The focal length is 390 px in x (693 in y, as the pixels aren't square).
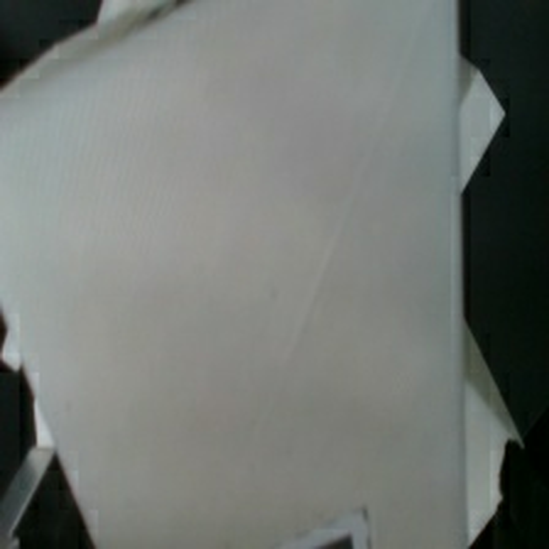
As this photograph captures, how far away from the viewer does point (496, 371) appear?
0.871ft

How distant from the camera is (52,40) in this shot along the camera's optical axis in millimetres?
191

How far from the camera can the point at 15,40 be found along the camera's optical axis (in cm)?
19.0

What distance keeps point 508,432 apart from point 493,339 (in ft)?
0.575

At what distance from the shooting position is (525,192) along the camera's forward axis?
0.231m

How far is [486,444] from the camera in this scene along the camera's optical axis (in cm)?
10.2

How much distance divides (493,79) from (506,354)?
0.357ft

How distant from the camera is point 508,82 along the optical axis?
0.213 meters

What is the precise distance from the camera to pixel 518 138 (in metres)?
0.222

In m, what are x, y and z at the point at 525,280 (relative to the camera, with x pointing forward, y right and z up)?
(0.246, 0.157, -0.004)

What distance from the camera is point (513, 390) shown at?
0.890 feet

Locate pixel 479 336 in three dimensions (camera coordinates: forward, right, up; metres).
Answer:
(0.256, 0.132, -0.025)

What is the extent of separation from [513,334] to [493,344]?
0.51 inches

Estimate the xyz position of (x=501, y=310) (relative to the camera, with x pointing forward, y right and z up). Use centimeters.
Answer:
(25.2, 14.4, -1.5)

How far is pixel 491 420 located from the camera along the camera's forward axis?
3.96 inches
